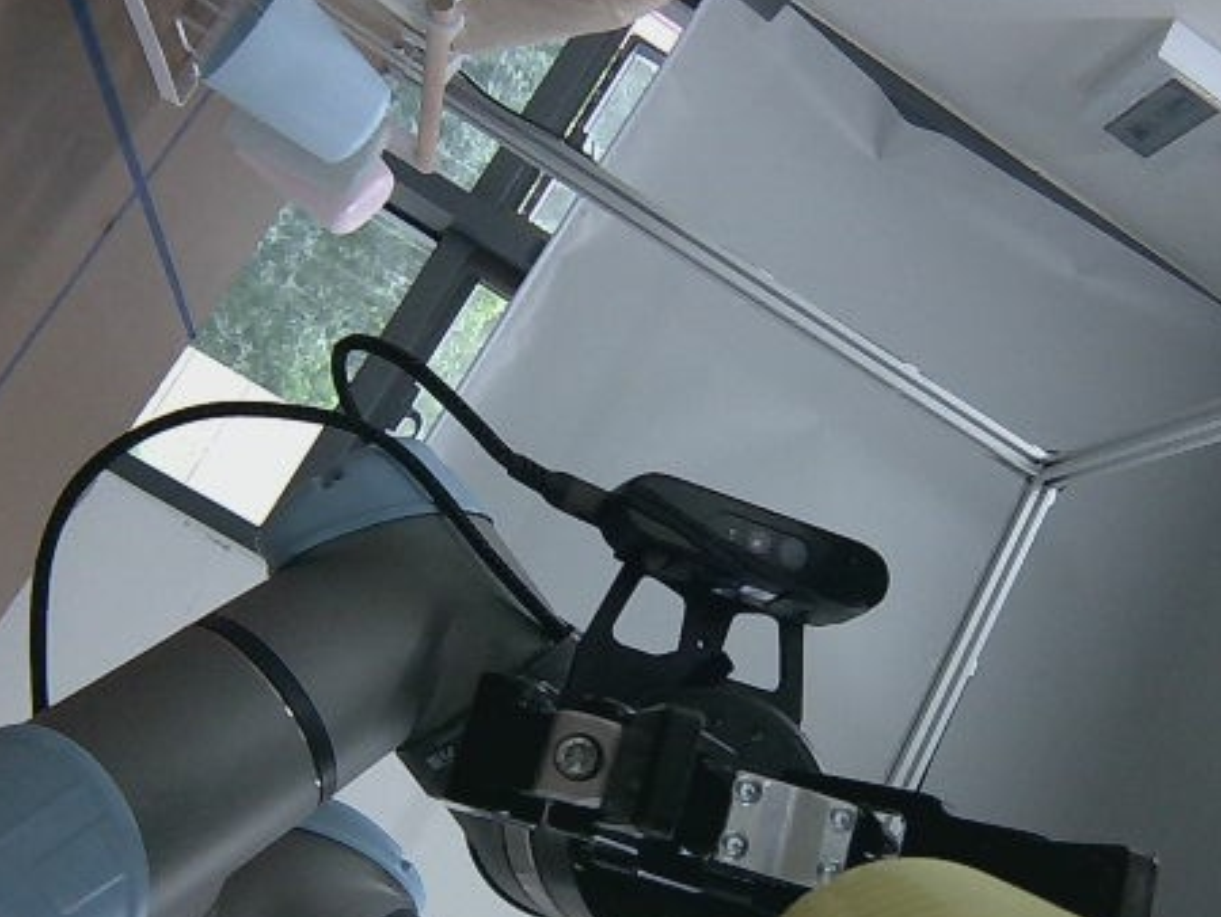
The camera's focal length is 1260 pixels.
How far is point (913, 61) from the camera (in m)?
2.920
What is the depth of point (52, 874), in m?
0.353
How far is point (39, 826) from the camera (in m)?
0.356
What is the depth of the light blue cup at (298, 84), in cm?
68.8
